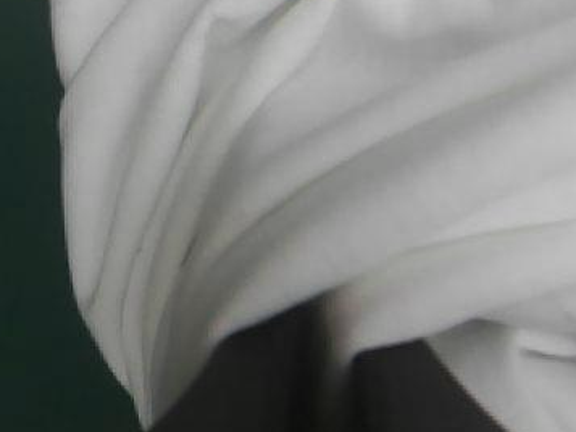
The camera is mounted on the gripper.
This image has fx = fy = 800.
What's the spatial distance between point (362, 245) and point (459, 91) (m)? Straight line: 0.025 m.
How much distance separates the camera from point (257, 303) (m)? About 0.099 m.
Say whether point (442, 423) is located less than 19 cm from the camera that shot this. yes
